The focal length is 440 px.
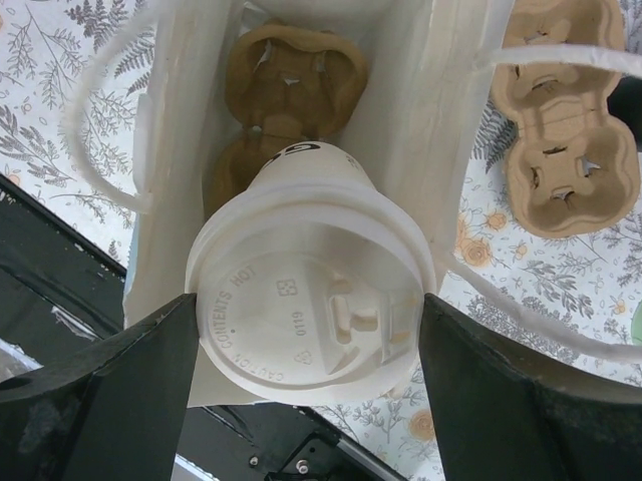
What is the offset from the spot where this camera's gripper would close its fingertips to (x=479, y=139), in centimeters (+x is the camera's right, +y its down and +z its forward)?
(16.4, -12.1, 29.1)

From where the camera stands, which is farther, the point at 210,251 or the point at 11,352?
the point at 11,352

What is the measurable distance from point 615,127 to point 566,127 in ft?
0.12

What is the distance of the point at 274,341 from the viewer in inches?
5.59

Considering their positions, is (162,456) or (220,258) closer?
(162,456)

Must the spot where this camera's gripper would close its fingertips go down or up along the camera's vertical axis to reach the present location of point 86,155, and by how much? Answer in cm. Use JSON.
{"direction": "up", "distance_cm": 9.8}

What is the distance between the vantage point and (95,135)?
389mm

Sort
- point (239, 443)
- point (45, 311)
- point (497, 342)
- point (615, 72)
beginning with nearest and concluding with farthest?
point (497, 342) < point (615, 72) < point (45, 311) < point (239, 443)

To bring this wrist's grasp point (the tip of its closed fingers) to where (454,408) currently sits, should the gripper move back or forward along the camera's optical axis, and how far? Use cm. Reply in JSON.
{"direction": "back", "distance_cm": 4.2}

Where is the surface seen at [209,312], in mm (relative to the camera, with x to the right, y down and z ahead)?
(-36, 23, 138)

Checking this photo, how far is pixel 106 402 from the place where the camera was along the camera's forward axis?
7.8 cm

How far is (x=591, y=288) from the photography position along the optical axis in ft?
1.60

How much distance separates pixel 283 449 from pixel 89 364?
437 millimetres

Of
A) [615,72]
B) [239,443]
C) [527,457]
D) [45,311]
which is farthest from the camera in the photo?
[239,443]

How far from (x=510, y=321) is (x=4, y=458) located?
50.1 centimetres

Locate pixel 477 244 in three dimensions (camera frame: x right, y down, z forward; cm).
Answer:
(16.5, 0.4, 46.0)

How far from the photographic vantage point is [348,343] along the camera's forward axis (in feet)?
0.47

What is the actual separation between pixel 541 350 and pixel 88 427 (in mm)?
521

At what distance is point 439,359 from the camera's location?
0.12 m

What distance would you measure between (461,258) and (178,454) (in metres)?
0.37

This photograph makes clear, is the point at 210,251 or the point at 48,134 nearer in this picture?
the point at 210,251

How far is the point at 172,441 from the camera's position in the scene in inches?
4.51

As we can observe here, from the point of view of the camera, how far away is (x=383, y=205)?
0.446ft

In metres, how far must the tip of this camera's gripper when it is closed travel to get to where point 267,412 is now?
0.36

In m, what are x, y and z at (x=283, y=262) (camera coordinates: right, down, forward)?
(-0.012, 0.007, 0.134)

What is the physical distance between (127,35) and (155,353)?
368 mm

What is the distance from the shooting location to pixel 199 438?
45.2 centimetres
